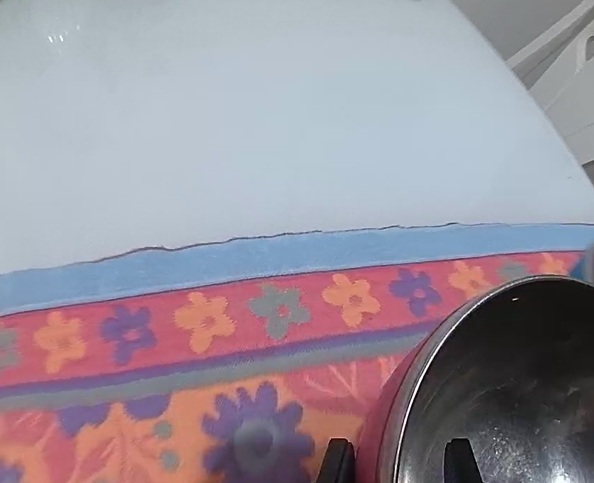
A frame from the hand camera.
Question: Tell me how much more distant the point at <333, 35> is than the point at <59, 379>. Answer in cm.
Answer: The point at <333, 35> is farther by 23.6 cm.

Question: Tell me how much more distant the point at <272, 1> is than the point at <558, 293>. Answer in cm.
Answer: The point at <272, 1> is farther by 33.0 cm.

Question: Tell me how much more distant the point at <362, 10> is than the point at <583, 354>. Answer in cm.
Answer: The point at <362, 10> is farther by 34.3 cm.

